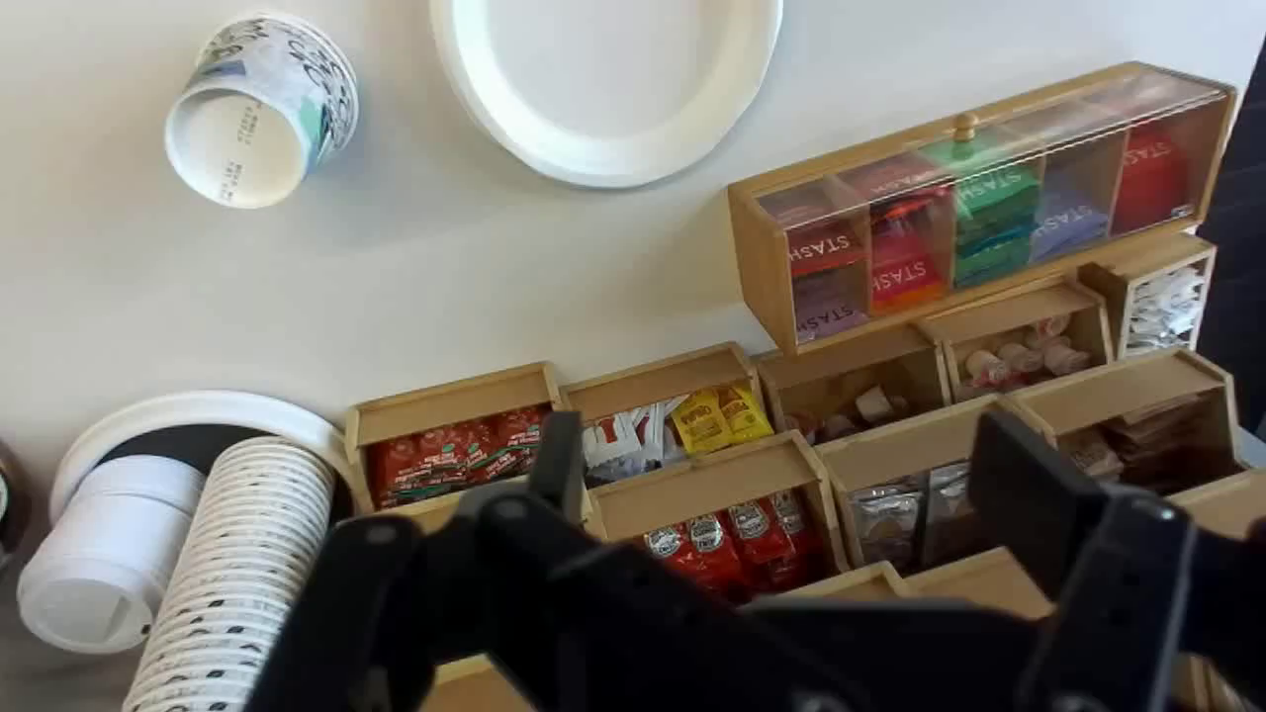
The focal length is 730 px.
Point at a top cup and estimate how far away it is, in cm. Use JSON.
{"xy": [265, 112], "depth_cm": 34.5}
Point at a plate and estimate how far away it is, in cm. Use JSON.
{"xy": [608, 85], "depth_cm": 49.6}
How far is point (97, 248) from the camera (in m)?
0.47
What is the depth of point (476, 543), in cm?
11.2
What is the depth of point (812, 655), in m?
0.08
